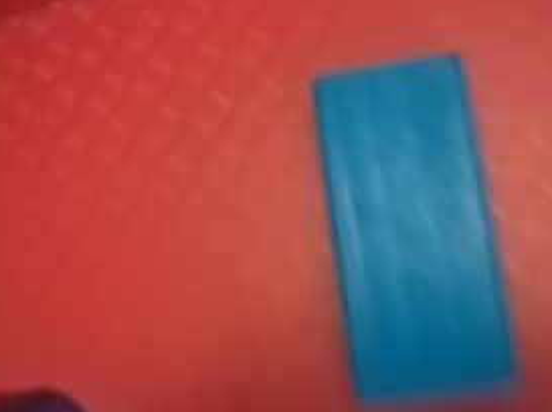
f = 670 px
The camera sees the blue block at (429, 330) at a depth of 4.6 in.
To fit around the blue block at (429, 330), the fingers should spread 1.1 in.
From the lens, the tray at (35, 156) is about 5.6 in away.
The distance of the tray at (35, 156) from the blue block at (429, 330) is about 3.6 in.
